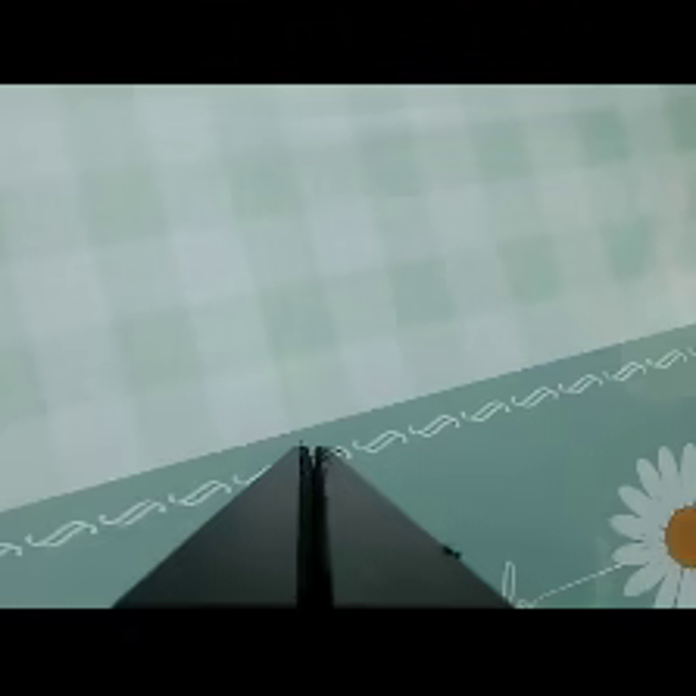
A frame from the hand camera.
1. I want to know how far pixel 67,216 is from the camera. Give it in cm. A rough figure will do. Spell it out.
thirty-seven centimetres
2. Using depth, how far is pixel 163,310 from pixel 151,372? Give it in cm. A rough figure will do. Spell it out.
three centimetres
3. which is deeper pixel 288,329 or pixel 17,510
pixel 288,329
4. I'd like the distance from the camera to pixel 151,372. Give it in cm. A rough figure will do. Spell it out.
thirty-eight centimetres
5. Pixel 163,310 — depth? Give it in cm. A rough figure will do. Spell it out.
thirty-eight centimetres
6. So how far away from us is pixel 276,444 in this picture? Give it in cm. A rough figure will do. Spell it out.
thirty-nine centimetres
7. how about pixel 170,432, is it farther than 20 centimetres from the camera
yes
